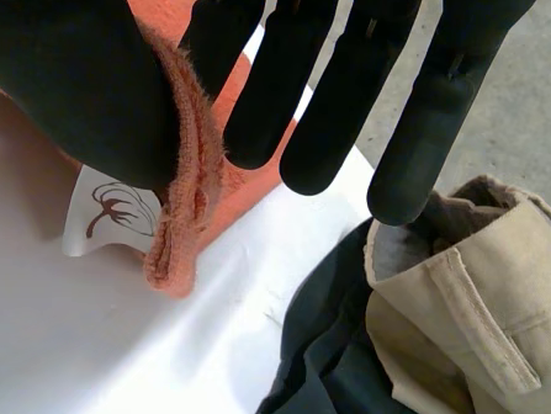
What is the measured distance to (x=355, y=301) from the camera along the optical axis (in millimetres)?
290

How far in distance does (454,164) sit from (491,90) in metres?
0.10

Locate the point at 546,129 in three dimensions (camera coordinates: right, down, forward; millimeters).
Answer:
(295, -84, 546)

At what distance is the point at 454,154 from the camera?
59.5 cm

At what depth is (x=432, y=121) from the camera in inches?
4.72

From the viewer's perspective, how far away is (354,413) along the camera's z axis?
8.14 inches

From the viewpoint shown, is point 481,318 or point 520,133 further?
point 520,133

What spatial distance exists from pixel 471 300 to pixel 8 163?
0.18 meters

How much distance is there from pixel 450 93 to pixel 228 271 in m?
0.15

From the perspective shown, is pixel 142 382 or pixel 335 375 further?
pixel 335 375

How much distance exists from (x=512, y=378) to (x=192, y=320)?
0.402 feet

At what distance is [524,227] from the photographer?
18.7cm

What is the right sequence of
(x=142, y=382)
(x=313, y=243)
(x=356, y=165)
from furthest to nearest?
(x=356, y=165) > (x=313, y=243) > (x=142, y=382)

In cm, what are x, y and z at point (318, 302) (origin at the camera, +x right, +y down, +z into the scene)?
(2.4, 5.4, 27.6)

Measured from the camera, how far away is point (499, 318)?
0.17 meters

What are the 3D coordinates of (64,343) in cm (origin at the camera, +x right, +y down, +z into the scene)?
(-7.1, 4.6, 15.8)

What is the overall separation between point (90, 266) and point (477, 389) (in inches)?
6.24

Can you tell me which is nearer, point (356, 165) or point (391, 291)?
point (391, 291)

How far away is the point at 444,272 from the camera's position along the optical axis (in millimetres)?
183

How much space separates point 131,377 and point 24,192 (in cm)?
7.8

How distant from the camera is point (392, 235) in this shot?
31.4 centimetres

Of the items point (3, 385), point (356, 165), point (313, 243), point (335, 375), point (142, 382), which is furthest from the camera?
point (356, 165)

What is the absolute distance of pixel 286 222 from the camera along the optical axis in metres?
0.33
